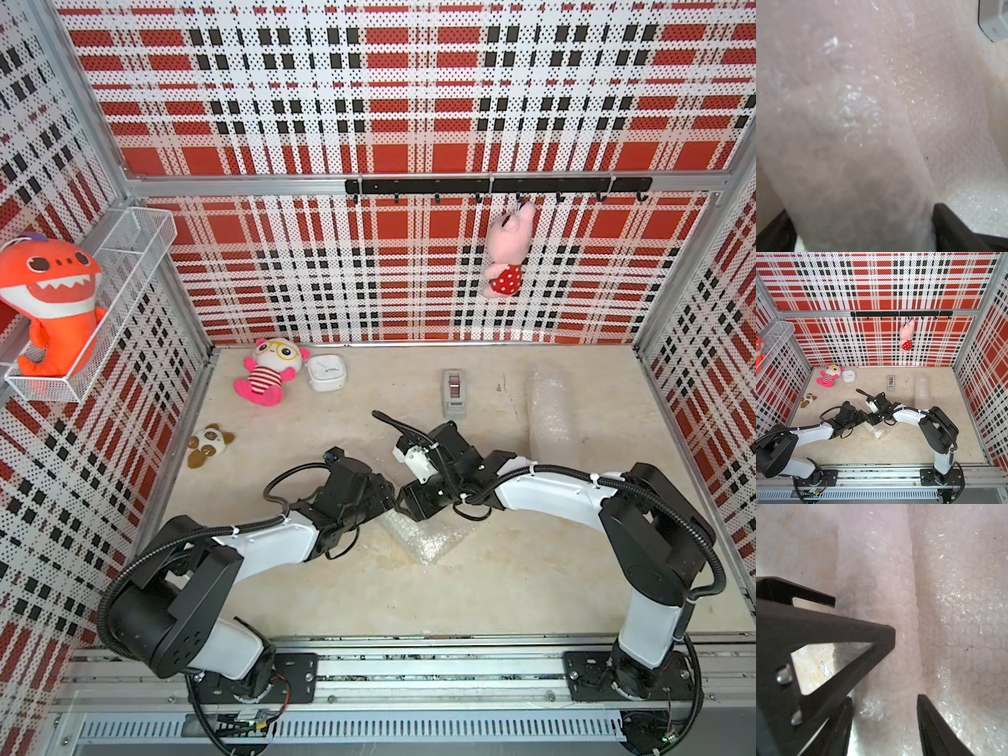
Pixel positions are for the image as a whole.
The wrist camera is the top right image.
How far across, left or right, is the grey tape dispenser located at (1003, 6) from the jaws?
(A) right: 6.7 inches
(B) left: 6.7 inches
A
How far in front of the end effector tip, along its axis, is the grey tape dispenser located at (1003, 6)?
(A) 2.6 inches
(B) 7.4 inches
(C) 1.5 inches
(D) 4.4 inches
B
